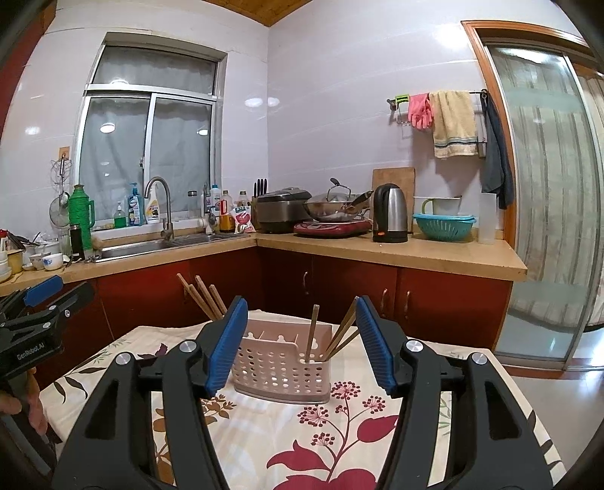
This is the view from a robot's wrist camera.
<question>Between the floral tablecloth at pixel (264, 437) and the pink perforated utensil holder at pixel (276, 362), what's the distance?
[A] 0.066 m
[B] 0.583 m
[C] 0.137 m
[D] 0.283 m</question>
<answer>[C]</answer>
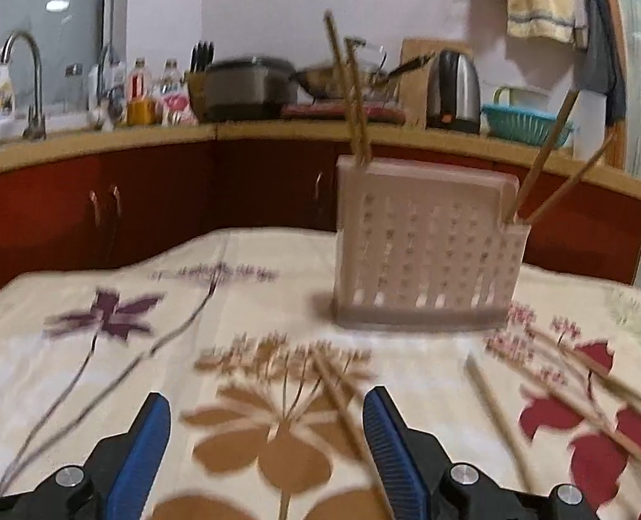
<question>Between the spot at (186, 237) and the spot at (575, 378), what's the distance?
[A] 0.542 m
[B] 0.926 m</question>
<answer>[B]</answer>
